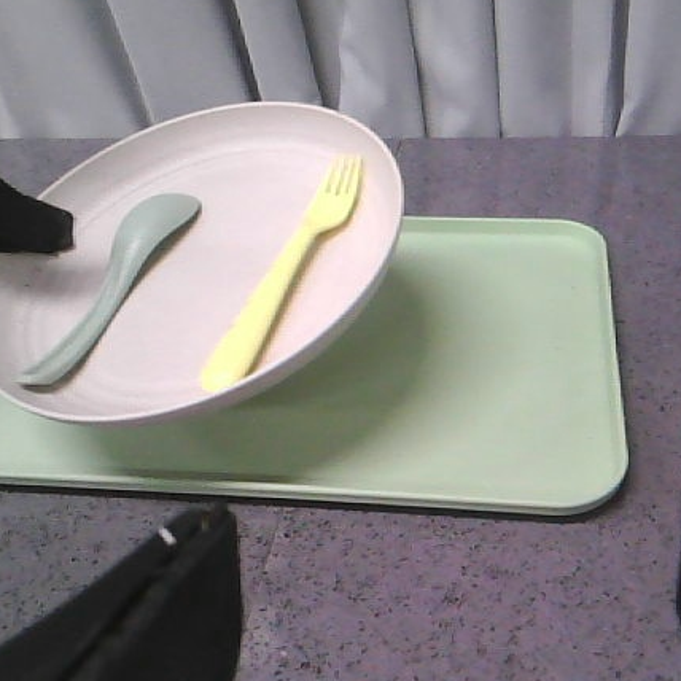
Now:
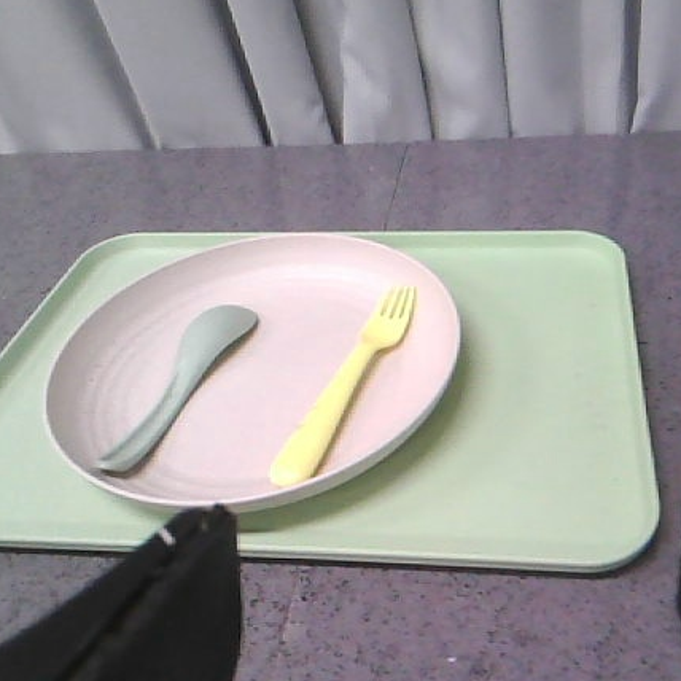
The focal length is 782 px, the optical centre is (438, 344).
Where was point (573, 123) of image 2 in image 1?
[561, 125]
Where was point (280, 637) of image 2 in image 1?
[263, 567]
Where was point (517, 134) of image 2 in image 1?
[507, 134]
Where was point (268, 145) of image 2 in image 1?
hidden
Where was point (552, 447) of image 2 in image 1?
[529, 408]
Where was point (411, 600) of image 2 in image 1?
[389, 539]
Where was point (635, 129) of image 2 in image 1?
[620, 133]
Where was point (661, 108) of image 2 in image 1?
[645, 114]
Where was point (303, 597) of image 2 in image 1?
[285, 534]
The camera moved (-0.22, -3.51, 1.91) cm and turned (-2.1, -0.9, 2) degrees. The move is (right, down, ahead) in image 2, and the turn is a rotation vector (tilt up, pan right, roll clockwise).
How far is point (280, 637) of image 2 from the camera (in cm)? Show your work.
Same point in image 1: (263, 567)
Lens distortion: small
Corrected for the turn = (263, 567) rotated by (2.1, 0.9, -2) degrees = (285, 541)
Shift in y = 541 - 637 = -96 px
Pixels from centre = 541 - 344 = 197 px
Depth = (focal length * move down - pixels from centre * move ahead) / shift = (782 * (-3.51) - 197 * 1.91) / (-96) = (-2744.82 - 376.27) / (-96) = -3121.09 / (-96) = 32.5 cm
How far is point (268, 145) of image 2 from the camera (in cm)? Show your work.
Same point in image 1: hidden, so can't triangulate
Depth ≈ 72.1 cm
